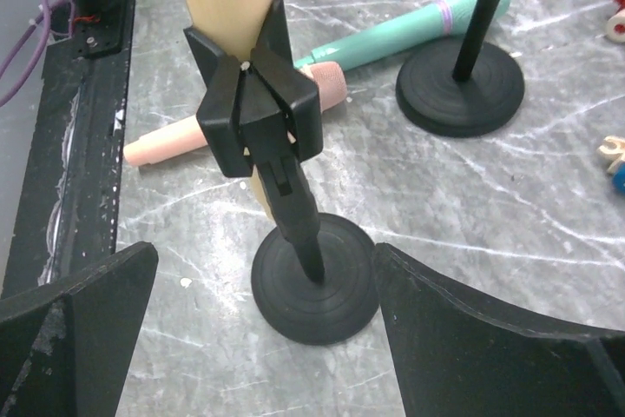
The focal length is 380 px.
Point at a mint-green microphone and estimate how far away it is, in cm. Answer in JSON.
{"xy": [441, 19], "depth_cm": 37.3}
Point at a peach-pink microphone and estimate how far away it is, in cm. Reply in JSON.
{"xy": [175, 139], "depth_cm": 37.8}
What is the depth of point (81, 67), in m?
0.494
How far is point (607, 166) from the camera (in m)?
0.311
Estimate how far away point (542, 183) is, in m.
0.316
